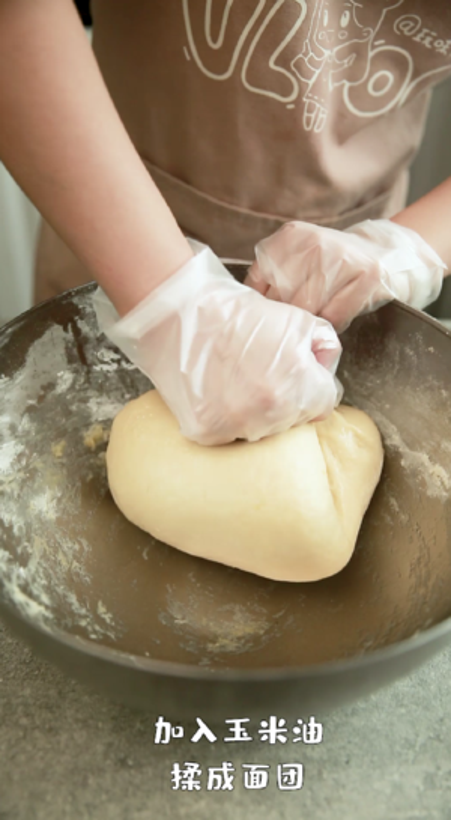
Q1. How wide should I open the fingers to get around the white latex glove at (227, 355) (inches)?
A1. About 3.6 inches, judging by the image.

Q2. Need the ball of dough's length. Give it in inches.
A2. Probably 6.2 inches.

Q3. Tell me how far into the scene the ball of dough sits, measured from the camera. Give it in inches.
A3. I'd say 21.7 inches.

